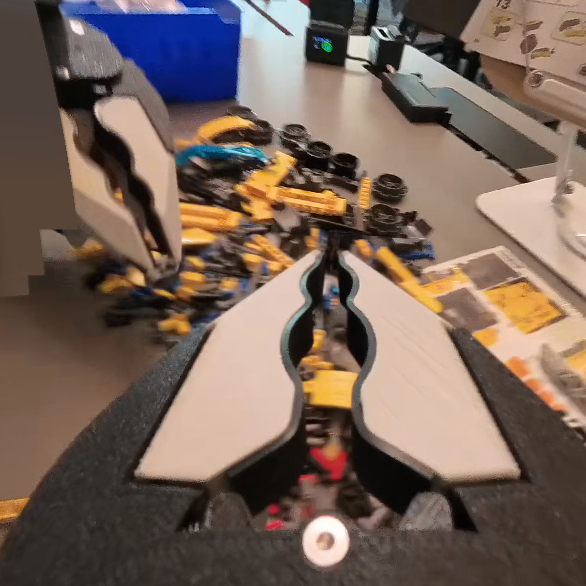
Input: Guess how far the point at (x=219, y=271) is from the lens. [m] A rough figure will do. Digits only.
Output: 0.31
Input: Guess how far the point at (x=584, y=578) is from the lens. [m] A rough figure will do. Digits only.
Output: 0.05
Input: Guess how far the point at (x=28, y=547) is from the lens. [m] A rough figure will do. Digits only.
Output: 0.06
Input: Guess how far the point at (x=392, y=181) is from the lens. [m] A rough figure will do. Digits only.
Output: 0.41
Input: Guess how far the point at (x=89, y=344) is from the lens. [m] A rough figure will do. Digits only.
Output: 0.27
